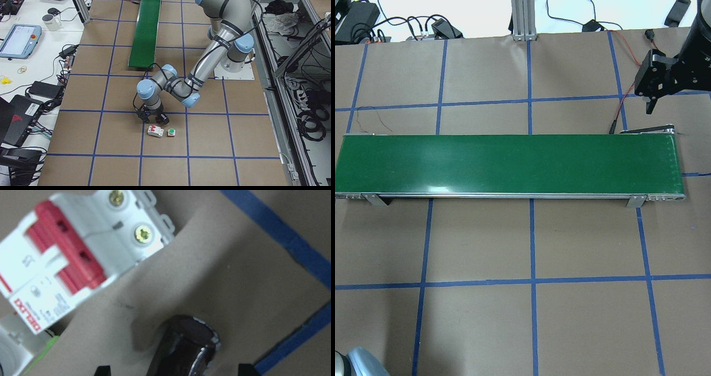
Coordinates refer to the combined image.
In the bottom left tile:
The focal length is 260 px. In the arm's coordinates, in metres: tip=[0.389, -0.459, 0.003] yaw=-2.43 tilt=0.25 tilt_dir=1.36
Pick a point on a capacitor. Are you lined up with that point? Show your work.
Capacitor: pixel (180, 366)
Where the gripper would land: (173, 374)
Offset right in the image ≈ 0.006 m
Offset up in the image ≈ 0.020 m
Image right, in the arm's axes = (cos(yaw), sin(yaw)) = (cos(-2.43), sin(-2.43)) = (-0.757, -0.653)
Image up, in the arm's axes = (-sin(yaw), cos(yaw)) = (0.653, -0.757)
Move = offset right · image right + offset up · image up = 0.006 · (-0.757, -0.653) + 0.020 · (0.653, -0.757) = (0.009, -0.019) m
New position = tip + move = (0.389, -0.459) + (0.009, -0.019) = (0.398, -0.478) m
Length of the move = √(0.009² + (-0.019)²) = 0.021 m
Lined up (within 0.02 m)? 0.021 ≥ 0.02, so no
